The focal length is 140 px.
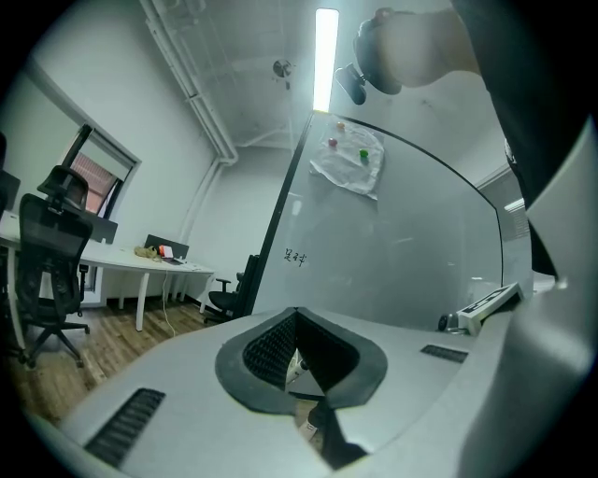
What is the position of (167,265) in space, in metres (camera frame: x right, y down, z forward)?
(-1.592, 0.325, 1.378)

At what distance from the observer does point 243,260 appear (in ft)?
7.13

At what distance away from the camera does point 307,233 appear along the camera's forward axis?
1.071 feet

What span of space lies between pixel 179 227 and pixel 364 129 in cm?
276.1

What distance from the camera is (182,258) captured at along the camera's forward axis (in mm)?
2045

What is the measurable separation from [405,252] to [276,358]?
1.303 ft

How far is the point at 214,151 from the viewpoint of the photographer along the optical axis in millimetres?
2260

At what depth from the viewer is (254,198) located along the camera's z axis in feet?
7.73

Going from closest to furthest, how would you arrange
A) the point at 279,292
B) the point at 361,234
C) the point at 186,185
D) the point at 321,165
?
the point at 279,292 → the point at 361,234 → the point at 321,165 → the point at 186,185

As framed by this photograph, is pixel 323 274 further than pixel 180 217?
No

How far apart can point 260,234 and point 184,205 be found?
1.43m

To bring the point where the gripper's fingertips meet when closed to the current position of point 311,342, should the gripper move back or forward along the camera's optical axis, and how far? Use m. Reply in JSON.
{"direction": "back", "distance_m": 0.028}

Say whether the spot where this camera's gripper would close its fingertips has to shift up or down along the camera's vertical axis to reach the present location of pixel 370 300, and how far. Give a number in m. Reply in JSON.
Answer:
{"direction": "down", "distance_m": 0.092}

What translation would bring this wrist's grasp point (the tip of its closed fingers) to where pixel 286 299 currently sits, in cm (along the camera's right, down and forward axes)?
(-3.0, 7.9, 18.8)

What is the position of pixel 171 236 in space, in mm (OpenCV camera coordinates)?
(-2043, -46, 1871)

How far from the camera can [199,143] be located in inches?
72.61

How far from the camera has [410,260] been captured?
1.049 feet

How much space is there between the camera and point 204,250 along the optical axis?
7.302 ft

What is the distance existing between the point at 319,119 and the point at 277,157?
8.022 ft

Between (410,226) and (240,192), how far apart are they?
2585 mm

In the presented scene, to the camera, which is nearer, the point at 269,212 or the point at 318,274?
the point at 318,274

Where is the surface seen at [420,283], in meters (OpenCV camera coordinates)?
(0.341, 0.122, 0.309)

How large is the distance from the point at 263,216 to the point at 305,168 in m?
2.01

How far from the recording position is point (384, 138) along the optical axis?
40.1 cm

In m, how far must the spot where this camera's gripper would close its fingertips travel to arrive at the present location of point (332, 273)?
0.21

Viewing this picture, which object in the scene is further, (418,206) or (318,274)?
(418,206)

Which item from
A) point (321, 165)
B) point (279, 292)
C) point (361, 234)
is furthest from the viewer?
point (321, 165)
